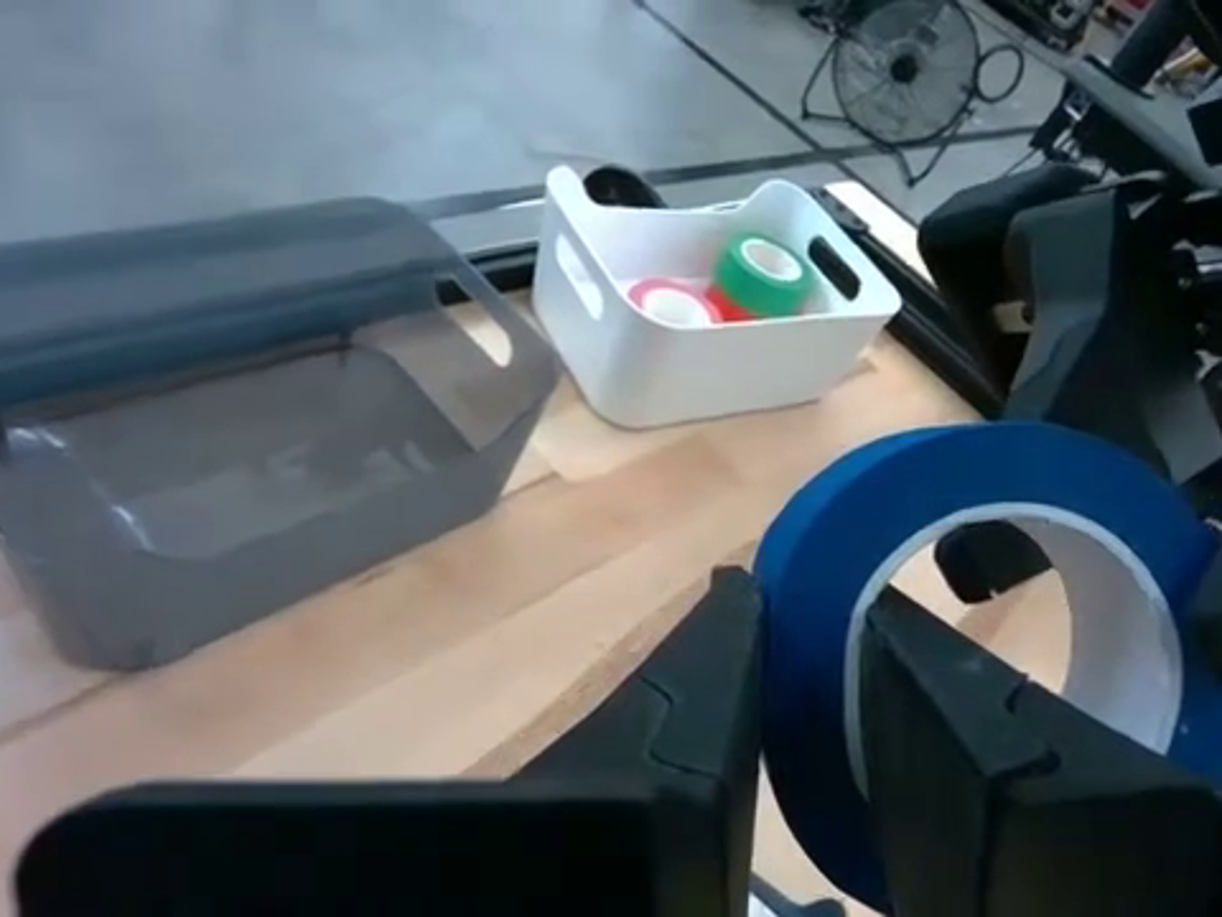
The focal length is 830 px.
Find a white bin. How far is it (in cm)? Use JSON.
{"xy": [675, 360], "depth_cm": 46.2}
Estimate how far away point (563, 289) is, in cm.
48.9
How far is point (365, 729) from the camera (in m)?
0.32
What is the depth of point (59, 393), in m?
0.34
